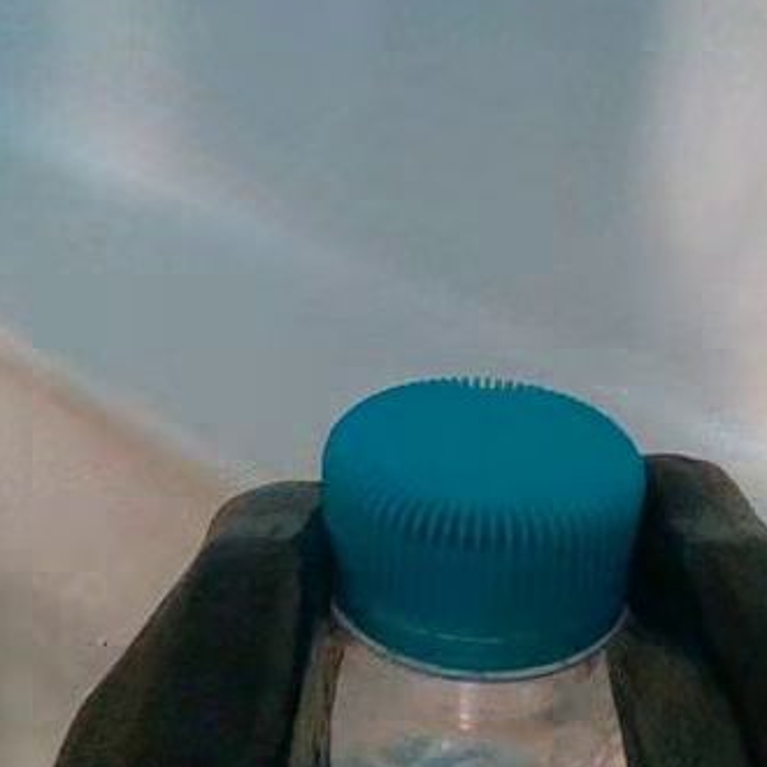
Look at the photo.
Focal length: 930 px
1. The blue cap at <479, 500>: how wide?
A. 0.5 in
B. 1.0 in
B.
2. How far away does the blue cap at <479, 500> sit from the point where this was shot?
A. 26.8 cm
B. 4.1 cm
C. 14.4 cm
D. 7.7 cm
D.
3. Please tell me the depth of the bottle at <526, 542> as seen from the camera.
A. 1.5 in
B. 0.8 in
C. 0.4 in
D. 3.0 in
D.
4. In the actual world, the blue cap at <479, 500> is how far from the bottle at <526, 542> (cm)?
0.5 cm
